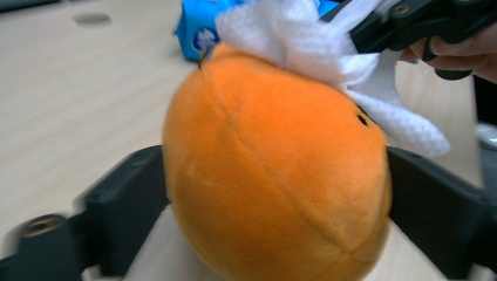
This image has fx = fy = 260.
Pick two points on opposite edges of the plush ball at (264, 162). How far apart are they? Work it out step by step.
Actual span ≈ 7.3 cm
Edge pixels: (165, 162), (387, 162)
Apparent span = 387 − 165 = 222 px
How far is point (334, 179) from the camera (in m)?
0.074
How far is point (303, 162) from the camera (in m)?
0.073
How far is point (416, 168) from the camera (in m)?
0.075
